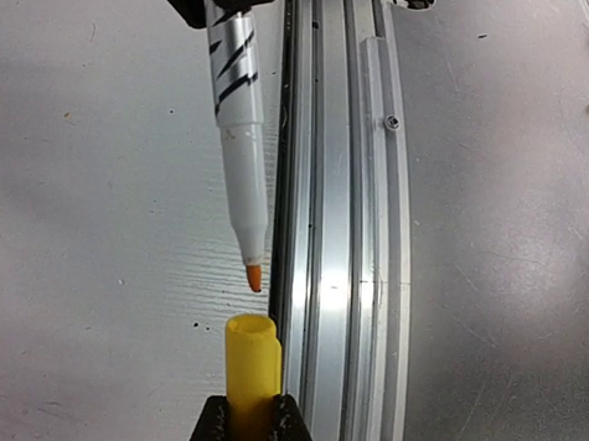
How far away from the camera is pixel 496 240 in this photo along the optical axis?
0.336 metres

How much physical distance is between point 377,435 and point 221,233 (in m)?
0.173

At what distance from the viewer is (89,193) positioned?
0.802ft

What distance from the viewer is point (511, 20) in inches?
17.28

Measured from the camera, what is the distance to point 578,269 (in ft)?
1.225

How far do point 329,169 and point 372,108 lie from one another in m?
0.067

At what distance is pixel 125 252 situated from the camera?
24.5 cm

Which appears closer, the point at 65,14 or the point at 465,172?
the point at 65,14

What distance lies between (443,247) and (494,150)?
12.0 centimetres

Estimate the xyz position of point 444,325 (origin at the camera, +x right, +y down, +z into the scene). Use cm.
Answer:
(11.3, 7.9, 29.9)

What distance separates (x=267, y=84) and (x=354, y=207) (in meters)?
0.113

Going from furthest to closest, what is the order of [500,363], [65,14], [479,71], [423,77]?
[479,71] > [423,77] > [500,363] > [65,14]

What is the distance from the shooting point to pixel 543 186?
379 millimetres

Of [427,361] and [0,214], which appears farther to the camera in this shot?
[427,361]

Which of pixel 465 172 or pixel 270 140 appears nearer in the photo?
pixel 270 140

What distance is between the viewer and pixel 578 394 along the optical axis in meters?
0.341

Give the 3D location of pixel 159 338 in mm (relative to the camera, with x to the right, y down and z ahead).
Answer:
(-81, 73, 240)

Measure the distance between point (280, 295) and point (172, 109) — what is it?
14.6 cm

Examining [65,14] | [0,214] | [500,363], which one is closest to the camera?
[0,214]

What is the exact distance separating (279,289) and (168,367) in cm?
8.6

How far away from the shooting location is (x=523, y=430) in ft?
1.009

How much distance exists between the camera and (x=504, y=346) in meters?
0.316

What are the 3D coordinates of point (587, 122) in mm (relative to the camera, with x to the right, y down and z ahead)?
(381, -119, 447)
